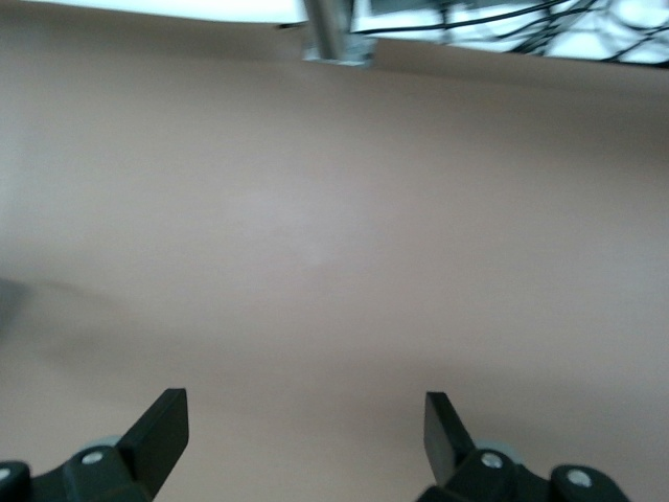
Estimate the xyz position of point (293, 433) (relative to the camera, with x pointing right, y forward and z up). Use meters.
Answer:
(-0.054, 0.492, -0.221)

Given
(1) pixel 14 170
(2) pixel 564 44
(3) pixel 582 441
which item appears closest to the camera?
(3) pixel 582 441

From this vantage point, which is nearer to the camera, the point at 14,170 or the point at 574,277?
the point at 574,277

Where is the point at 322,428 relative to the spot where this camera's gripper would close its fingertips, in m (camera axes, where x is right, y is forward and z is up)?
(-0.007, 0.325, -0.153)

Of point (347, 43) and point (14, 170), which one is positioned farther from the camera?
point (14, 170)

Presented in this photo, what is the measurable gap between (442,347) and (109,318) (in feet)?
1.409

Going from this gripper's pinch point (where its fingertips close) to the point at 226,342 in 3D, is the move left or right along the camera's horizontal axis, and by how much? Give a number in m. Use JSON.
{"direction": "left", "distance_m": 0.129}

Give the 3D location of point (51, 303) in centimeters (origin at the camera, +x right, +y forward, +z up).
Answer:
(-38.5, 54.1, -6.9)

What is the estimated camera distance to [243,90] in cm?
52.8

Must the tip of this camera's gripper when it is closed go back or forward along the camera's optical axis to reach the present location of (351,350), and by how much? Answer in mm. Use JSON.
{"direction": "forward", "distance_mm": 327}

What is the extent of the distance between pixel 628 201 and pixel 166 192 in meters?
0.566

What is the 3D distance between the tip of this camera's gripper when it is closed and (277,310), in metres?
0.347

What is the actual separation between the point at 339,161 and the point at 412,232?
0.127m

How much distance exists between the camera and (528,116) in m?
0.482

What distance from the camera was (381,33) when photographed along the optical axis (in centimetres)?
51.0

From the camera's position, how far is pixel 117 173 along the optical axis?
542 mm

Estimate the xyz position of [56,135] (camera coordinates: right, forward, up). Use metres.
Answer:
(-0.389, 0.557, 0.163)

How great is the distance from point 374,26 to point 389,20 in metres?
0.020

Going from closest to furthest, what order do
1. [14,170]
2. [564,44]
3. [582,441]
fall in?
[582,441], [564,44], [14,170]

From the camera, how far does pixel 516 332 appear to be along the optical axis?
469 mm

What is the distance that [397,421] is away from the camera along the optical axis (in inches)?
18.84

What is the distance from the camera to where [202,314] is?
0.515 metres

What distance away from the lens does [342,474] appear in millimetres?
482

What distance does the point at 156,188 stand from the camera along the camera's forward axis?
0.534 m

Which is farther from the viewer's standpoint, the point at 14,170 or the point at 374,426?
the point at 14,170

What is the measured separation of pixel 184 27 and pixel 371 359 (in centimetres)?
50.3

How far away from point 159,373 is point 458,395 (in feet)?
1.225
